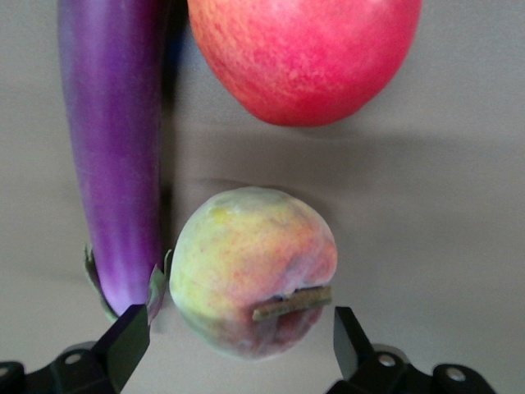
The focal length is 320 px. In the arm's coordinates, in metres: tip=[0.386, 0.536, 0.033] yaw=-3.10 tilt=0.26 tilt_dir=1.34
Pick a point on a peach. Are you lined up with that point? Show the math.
Peach: pixel (254, 263)
Spot straight below the gripper: (243, 313)
Gap right in the image ≈ 0.009 m
Gap up in the image ≈ 0.046 m
Image right, in the arm's axes = (cos(yaw), sin(yaw)) = (cos(-3.10), sin(-3.10)) = (-0.999, -0.042)
Image up, in the arm's axes = (-sin(yaw), cos(yaw)) = (0.042, -0.999)
Move = gap right × image right + gap up × image up = 0.009 × (-0.999, -0.042) + 0.046 × (0.042, -0.999) = (-0.007, -0.046) m
Goal = tip + move = (0.386, 0.536) + (-0.007, -0.046) = (0.379, 0.490) m
Distance to move = √((-0.007)² + (-0.046)²) = 0.047 m
Lined up (within 0.02 m)? 0.047 ≥ 0.02, so no
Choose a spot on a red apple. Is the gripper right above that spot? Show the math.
Red apple: pixel (303, 61)
Spot straight below the gripper: (243, 313)
Gap right in the image ≈ 0.026 m
Gap up in the image ≈ 0.119 m
Image right, in the arm's axes = (cos(yaw), sin(yaw)) = (cos(-3.10), sin(-3.10)) = (-0.999, -0.042)
Image up, in the arm's axes = (-sin(yaw), cos(yaw)) = (0.042, -0.999)
Move = gap right × image right + gap up × image up = 0.026 × (-0.999, -0.042) + 0.119 × (0.042, -0.999) = (-0.021, -0.120) m
Goal = tip + move = (0.386, 0.536) + (-0.021, -0.120) = (0.365, 0.416) m
Distance to move = √((-0.021)² + (-0.120)²) = 0.122 m
Lined up (within 0.02 m)? 0.122 ≥ 0.02, so no
